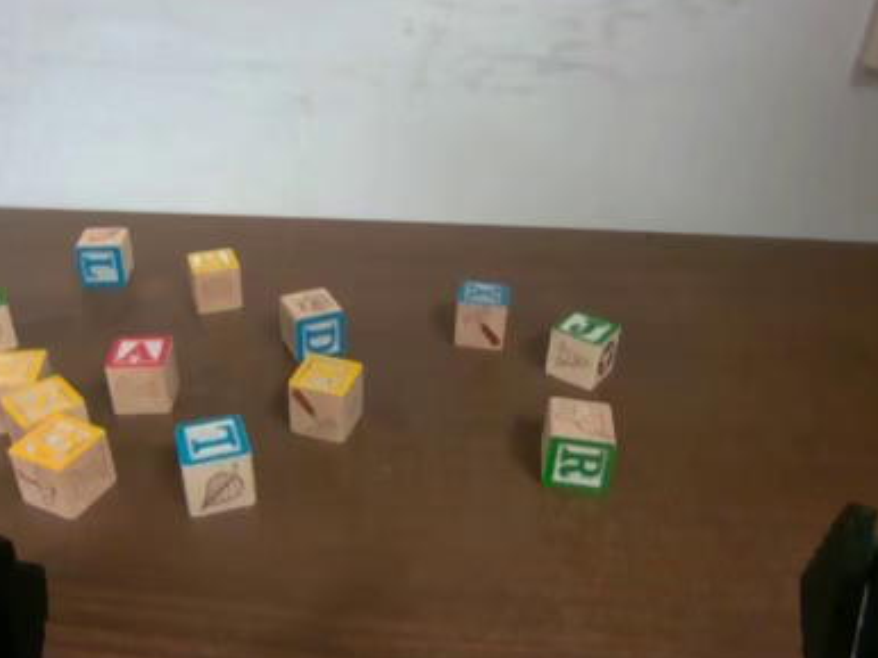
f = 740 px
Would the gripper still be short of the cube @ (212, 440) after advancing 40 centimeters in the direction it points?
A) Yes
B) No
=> B
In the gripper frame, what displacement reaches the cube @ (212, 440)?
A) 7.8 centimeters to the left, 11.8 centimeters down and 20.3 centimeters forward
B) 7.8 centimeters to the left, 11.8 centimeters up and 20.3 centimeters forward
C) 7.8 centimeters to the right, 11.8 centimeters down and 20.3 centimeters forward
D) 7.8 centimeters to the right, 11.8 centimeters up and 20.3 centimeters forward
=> A
